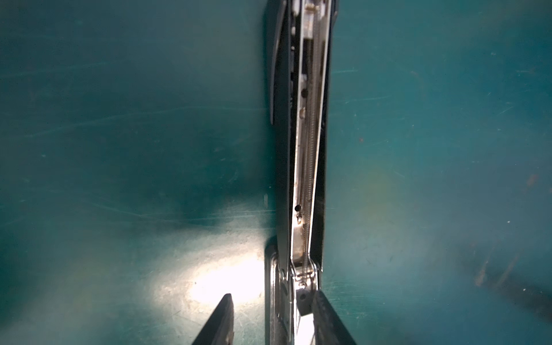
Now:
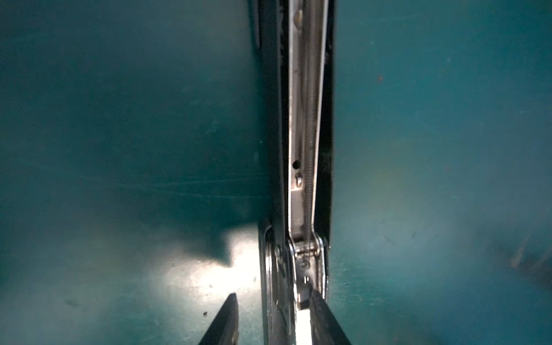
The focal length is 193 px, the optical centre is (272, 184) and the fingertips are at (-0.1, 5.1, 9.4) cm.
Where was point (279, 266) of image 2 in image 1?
[282, 285]
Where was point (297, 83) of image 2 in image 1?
[300, 154]
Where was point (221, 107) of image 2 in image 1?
[241, 162]
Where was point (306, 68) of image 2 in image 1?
[307, 143]
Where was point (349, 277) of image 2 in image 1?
[338, 293]
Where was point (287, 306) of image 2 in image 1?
[288, 318]
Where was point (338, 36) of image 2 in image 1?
[329, 113]
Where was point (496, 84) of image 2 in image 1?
[450, 142]
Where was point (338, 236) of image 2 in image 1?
[329, 260]
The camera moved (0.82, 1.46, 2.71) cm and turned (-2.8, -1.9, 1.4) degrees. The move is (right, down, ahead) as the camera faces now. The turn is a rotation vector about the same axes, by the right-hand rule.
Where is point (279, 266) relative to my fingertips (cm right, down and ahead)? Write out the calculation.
In image 1: (282, 285)
Lens distortion: small
Corrected for the turn = (282, 285) rotated by (2.8, 1.9, -1.4) degrees = (290, 273)
Disparity in x = 290 - 279 = 11 px
Pixels from centre = 290 - 272 = 18 px
Depth = (focal length * move right - pixels from centre * move ahead) / disparity = (193 * 0.82 - 18 * 2.71) / 11 = (158.26 - 48.78) / 11 = 109.48 / 11 = 10.0 cm
Right of the camera: about 0.4 cm
Down from the camera: about 3.9 cm
From the fingertips = (right, down, depth) - fingertips = (0.4, 3.9, 10.0) - (-0.1, 5.1, 9.4) = (0.5, -1.2, 0.6) cm
Between the fingers? maybe
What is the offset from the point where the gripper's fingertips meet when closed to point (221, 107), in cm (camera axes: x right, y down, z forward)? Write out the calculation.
In image 1: (241, 162)
Lens distortion: small
Corrected for the turn = (241, 162) rotated by (2.8, 1.9, -1.4) degrees = (247, 153)
Disparity in y = 153 - 107 = 46 px
Pixels from centre = 153 - 184 = -31 px
Depth = (focal length * move down - pixels from centre * move ahead) / disparity = (193 * 1.46 - (-31) * 2.71) / 46 = (281.78 - (-84.01)) / 46 = 365.79 / 46 = 8.0 cm
Right of the camera: about -2.1 cm
Down from the camera: about -3.0 cm
From the fingertips = (right, down, depth) - fingertips = (-2.1, -3.0, 8.0) - (-0.1, 5.1, 9.4) = (-2.0, -8.1, -1.4) cm
Between the fingers? no
